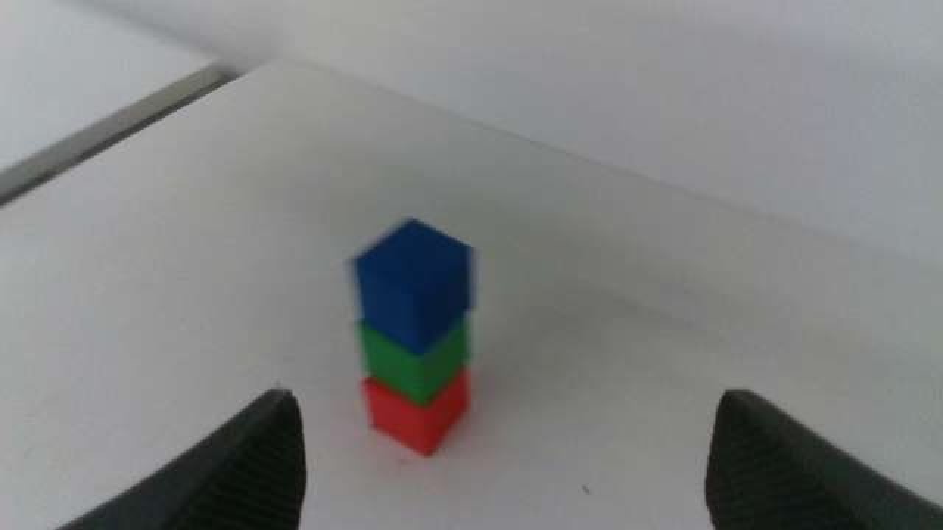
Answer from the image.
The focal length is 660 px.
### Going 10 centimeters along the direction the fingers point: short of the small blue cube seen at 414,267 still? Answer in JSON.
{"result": true}

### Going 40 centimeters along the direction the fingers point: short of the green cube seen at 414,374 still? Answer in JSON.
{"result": false}

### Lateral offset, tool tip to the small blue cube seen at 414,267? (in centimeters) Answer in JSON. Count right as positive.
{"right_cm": -3.7}

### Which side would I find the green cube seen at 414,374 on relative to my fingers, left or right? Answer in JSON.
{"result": "left"}

